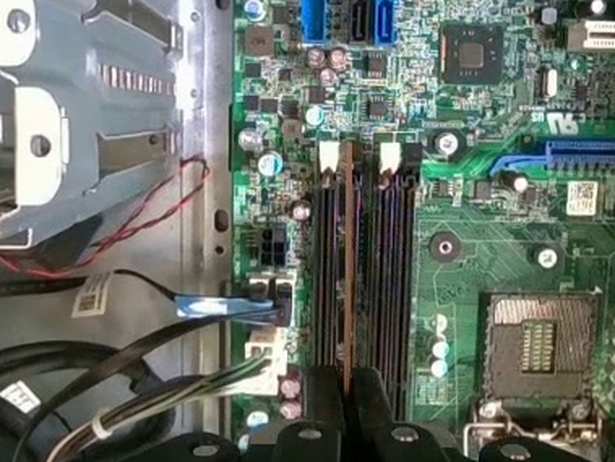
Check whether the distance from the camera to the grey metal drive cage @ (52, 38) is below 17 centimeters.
yes
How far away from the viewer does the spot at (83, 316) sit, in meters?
0.235 meters
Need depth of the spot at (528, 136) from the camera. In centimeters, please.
23.8 centimeters
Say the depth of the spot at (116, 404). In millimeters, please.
265 millimeters
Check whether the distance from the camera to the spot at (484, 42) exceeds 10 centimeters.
yes
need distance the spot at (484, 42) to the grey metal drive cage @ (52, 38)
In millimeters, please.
171 millimeters
